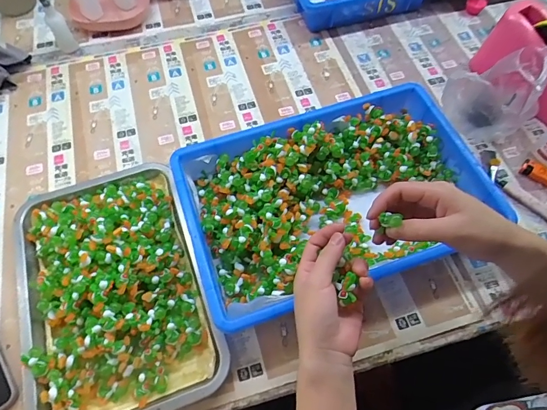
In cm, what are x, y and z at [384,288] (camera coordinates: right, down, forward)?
(13.7, 10.2, 47.6)

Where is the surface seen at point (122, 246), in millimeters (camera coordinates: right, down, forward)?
(-178, 49, 455)

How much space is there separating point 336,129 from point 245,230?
0.692ft

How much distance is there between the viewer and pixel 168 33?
0.696 m

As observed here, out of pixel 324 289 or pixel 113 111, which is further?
pixel 113 111

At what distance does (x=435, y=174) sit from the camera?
20.91 inches

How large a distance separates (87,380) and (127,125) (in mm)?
367

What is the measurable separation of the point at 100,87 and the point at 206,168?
0.261 metres

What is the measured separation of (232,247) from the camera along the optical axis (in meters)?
0.467

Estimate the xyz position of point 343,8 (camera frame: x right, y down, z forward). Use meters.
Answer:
(0.121, -0.337, 0.662)

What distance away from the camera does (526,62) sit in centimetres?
54.2

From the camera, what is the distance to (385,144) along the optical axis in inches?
22.18

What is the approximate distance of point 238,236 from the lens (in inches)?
18.28

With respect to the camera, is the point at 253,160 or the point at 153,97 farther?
the point at 153,97

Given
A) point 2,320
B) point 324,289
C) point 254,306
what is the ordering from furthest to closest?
1. point 2,320
2. point 254,306
3. point 324,289

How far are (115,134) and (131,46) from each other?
18.9 centimetres

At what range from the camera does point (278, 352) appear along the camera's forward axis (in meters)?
0.444

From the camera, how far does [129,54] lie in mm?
669

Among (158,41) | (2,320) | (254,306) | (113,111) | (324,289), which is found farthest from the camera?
(158,41)

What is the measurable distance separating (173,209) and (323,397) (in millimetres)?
306

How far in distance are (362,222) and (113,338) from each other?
326mm

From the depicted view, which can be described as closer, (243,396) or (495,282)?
(243,396)

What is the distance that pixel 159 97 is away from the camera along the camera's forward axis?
2.060ft
